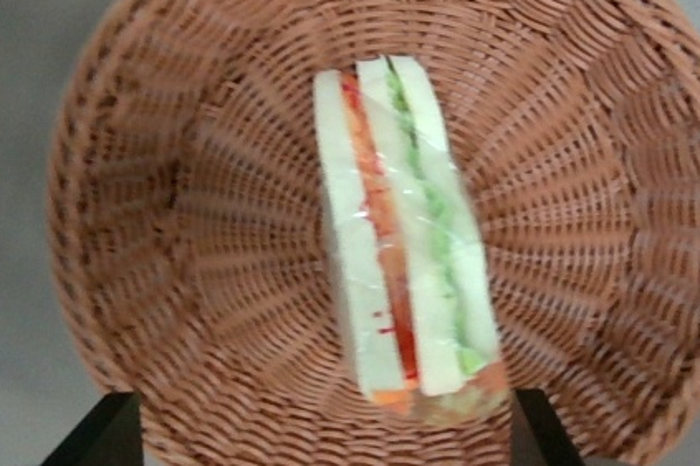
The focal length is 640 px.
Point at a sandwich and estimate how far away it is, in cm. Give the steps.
Location: (411, 291)
Endpoints: (331, 254), (476, 229)
Size in pixels = sqrt((476 - 331)^2 + (254 - 229)^2) = 147 px
Real size ≈ 5.0 cm
Distance = focal length * real size / size in pixels = 640 * 5.0 / 147 = 21.8 cm
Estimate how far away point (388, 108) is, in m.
0.256
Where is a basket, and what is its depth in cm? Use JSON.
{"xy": [591, 113], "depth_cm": 28.4}
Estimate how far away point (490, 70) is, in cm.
28.3
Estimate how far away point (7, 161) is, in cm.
32.3
